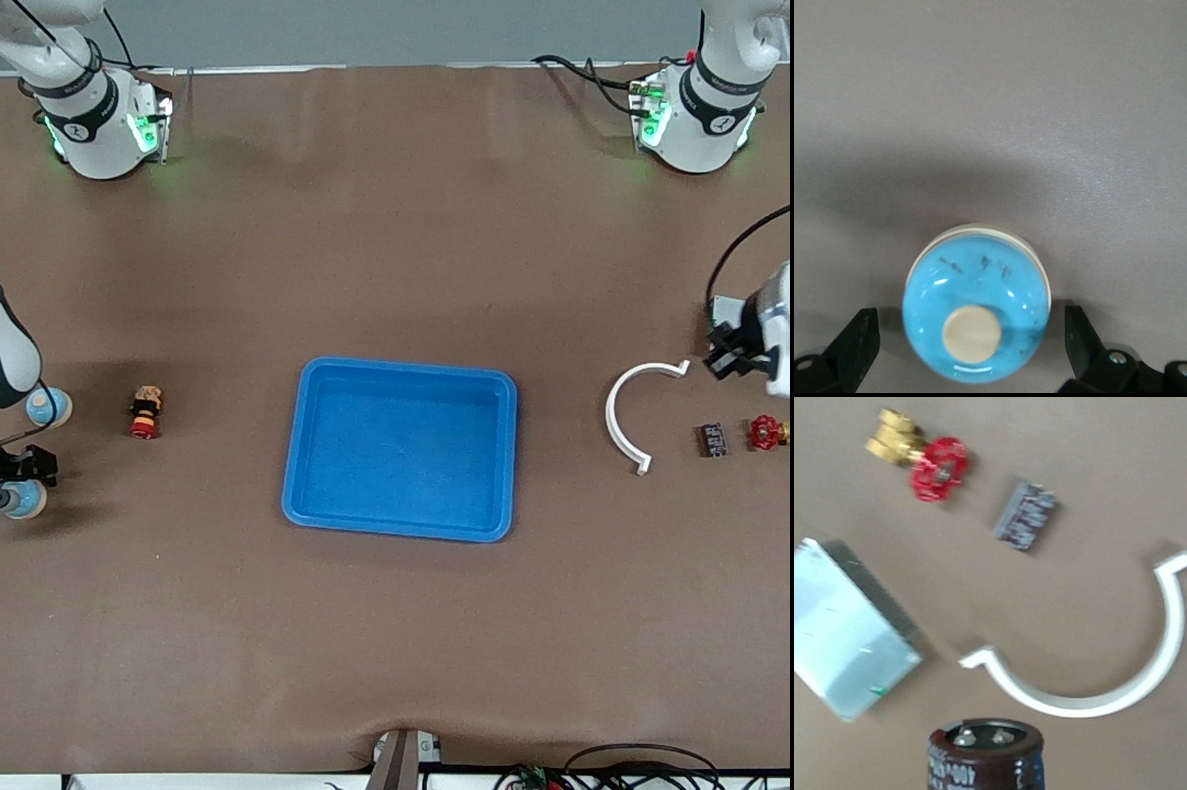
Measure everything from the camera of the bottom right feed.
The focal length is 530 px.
Input: Please tell me the depth of the spot at 917,594 as seen from the camera. Measure in centimeters. Tell me briefly.
Output: I'd say 45.7 cm.
Input: Any idea how far the spot at 825,775 is from the silver box @ 832,627 (centimeters)? Tell me briefly.
Output: Close to 17.7 cm.
Input: From where the camera stands, is the spot at 1175,425 or the silver box @ 832,627 closer? Tell me briefly.
Output: That's the spot at 1175,425.
